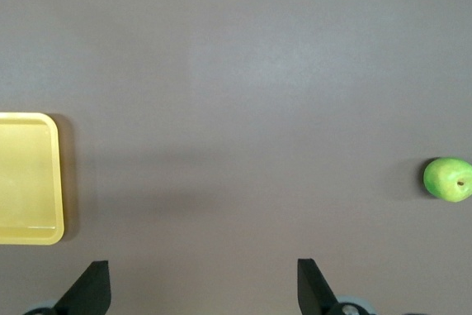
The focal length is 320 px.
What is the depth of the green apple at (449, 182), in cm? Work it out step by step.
Actual span ≈ 7.6 cm
Edge pixels: (443, 198), (459, 159)
Span in pixels = √((459 − 443)² + (198 − 159)²) = 42 px
Distance from the camera = focal length × actual span / span in pixels = 320 × 7.6 / 42 = 57.9 cm
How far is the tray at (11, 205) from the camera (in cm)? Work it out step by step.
Actual span ≈ 26.6 cm
Edge pixels: (11, 112), (11, 243)
Span in pixels = 243 − 112 = 131 px
Distance from the camera = focal length × actual span / span in pixels = 320 × 26.6 / 131 = 65.0 cm
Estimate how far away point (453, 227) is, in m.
0.639
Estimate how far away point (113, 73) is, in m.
0.616
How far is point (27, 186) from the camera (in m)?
0.654
